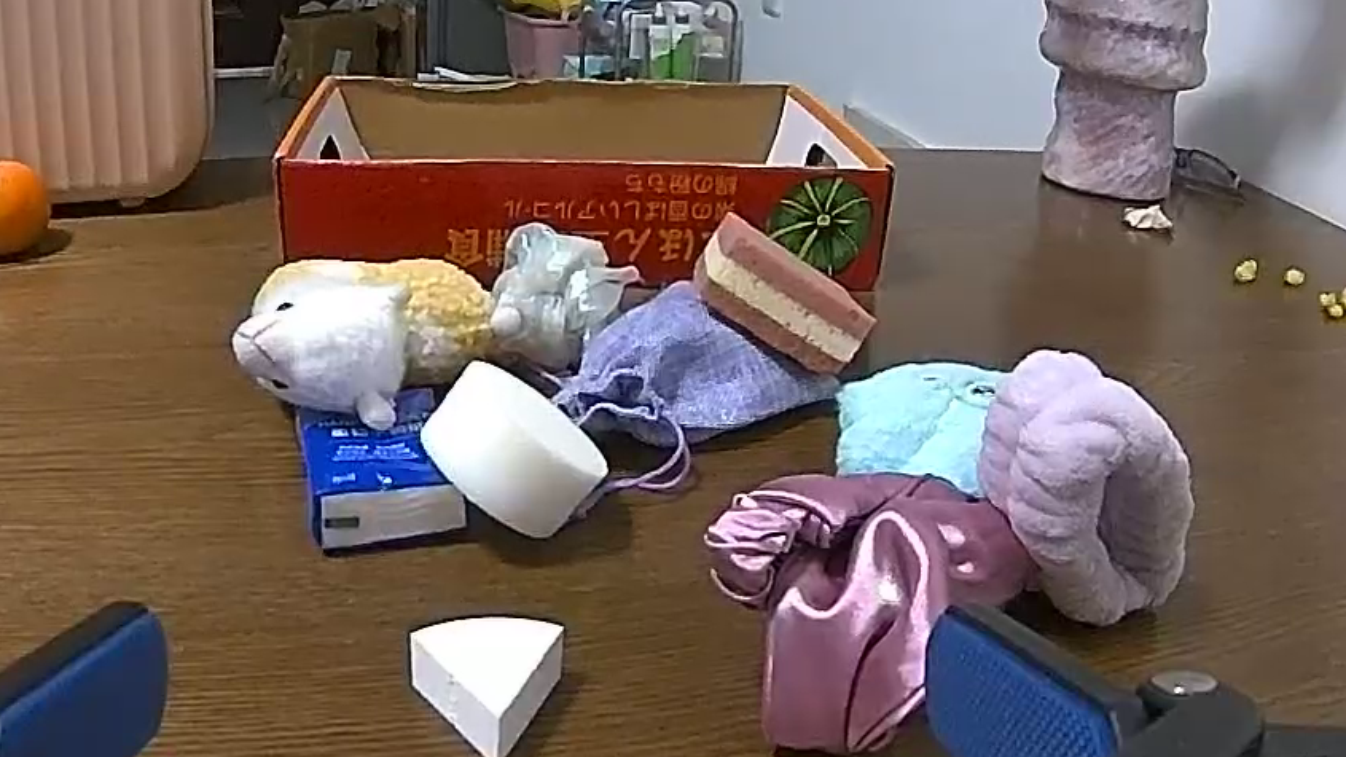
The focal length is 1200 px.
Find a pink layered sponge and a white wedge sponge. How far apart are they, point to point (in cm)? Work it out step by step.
Pink layered sponge: pixel (784, 287), depth: about 48.6 cm
White wedge sponge: pixel (489, 682), depth: about 31.2 cm
Difference across the image: about 15.8 cm
Depth difference = 48.6 - 31.2 = 17.4 cm
Straight-line distance = sqrt(difference across the image^2 + depth difference^2) = sqrt(15.8^2 + 17.4^2) = 23.5 cm
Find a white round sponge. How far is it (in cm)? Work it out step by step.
Pixel: (513, 447)
Edge pixels: (444, 399), (582, 509)
Span in pixels = sqrt((582 - 444)^2 + (509 - 399)^2) = 176 px
Actual span: about 5.9 cm
Distance = focal length * actual span / span in pixels = 1200 * 5.9 / 176 = 40.2 cm
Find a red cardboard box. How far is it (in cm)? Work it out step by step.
Pixel: (582, 196)
Edge pixels: (273, 164), (893, 197)
Span in pixels = sqrt((893 - 273)^2 + (197 - 164)^2) = 621 px
Actual span: about 32.9 cm
Distance = focal length * actual span / span in pixels = 1200 * 32.9 / 621 = 63.6 cm
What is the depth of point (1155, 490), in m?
0.33
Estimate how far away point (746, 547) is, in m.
0.30
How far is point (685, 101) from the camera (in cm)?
82.6
